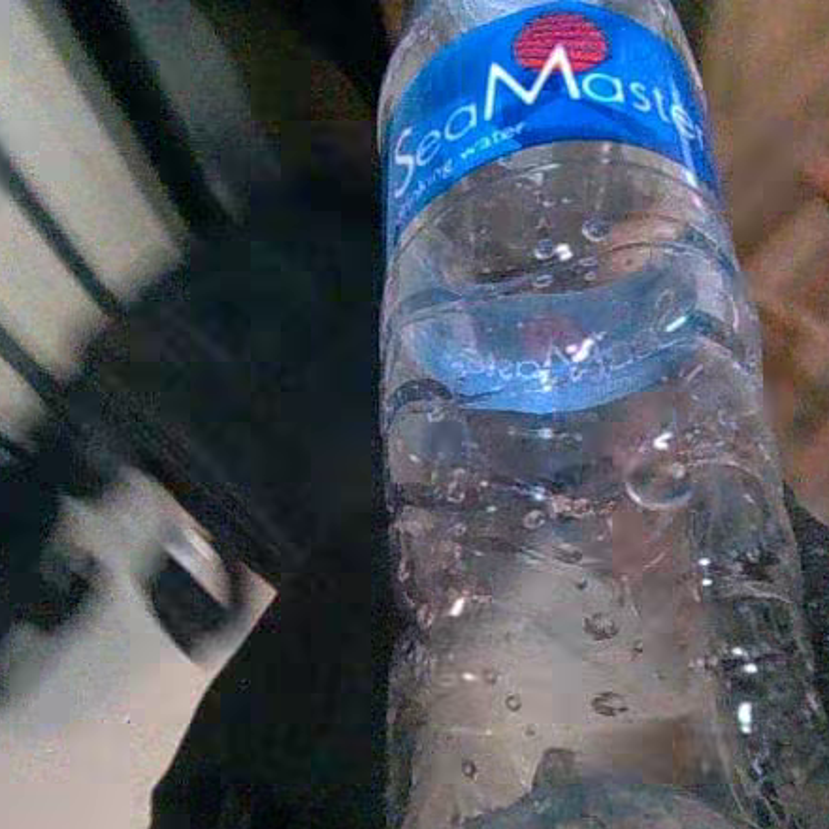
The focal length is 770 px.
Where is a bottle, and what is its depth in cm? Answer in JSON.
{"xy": [573, 494], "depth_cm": 7.7}
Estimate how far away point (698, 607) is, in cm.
6.7
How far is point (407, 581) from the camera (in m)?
0.079
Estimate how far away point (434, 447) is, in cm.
8.5
